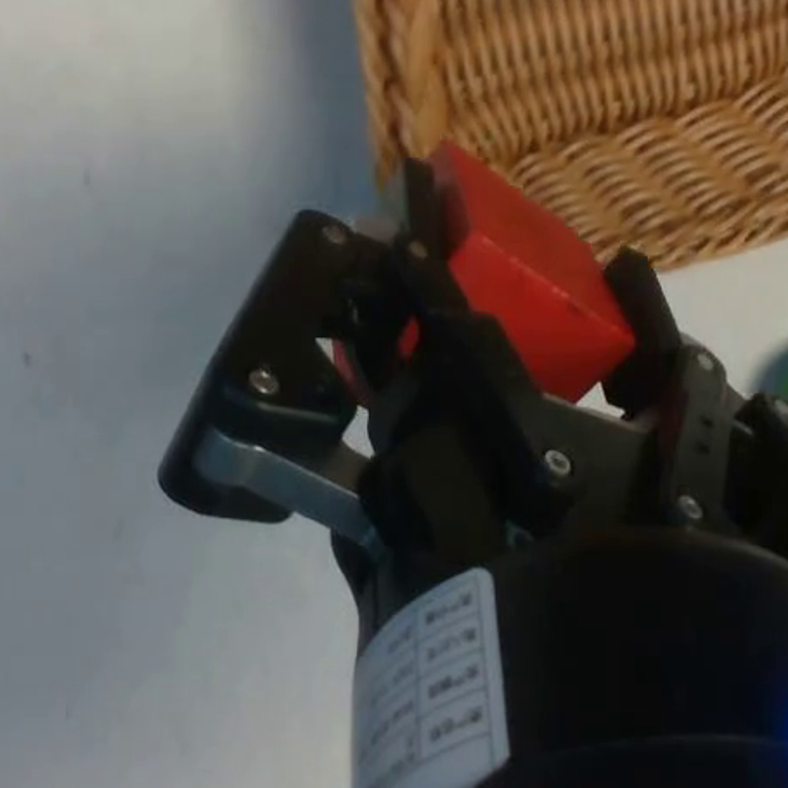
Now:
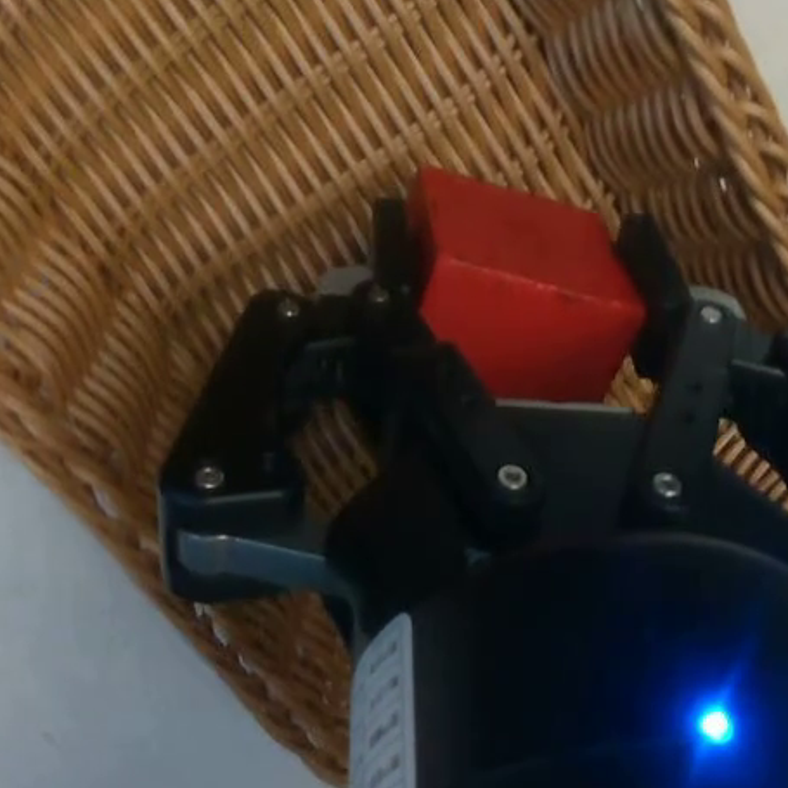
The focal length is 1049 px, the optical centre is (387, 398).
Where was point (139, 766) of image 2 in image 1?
[159, 250]
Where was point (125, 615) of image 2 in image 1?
[221, 75]
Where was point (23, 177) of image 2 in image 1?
out of view
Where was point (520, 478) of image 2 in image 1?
moved
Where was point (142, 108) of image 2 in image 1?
out of view
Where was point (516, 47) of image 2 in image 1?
out of view
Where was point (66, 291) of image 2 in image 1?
out of view
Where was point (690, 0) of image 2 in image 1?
out of view
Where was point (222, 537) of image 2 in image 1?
moved
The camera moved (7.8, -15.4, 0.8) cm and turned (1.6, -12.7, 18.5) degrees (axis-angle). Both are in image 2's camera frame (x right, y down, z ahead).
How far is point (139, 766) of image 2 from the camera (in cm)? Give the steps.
In image 1: (159, 250)
Lens distortion: small
Without the rotation = (159, 250) rotated by (-1.6, 12.7, -18.5) degrees = (362, 324)
Parallax in y = 324 - 766 = -442 px
Pixels from centre = 324 - 398 = -74 px
Depth = (focal length · move down - pixels from centre · move ahead) / parallax = (1049 · (-15.4) - (-74) · 0.8) / (-442) = (-16154.6 - (-59.2)) / (-442) = -16095.4 / (-442) = 36.4 cm
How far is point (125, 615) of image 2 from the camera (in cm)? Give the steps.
In image 1: (221, 75)
Lens distortion: small
Without the rotation = (221, 75) rotated by (-1.6, 12.7, -18.5) degrees = (365, 143)
Parallax in y = 143 - 615 = -472 px
Pixels from centre = 143 - 398 = -255 px
Depth = (focal length · move down - pixels from centre · move ahead) / parallax = (1049 · (-15.4) - (-255) · 0.8) / (-472) = (-16154.6 - (-204)) / (-472) = -15950.6 / (-472) = 33.8 cm
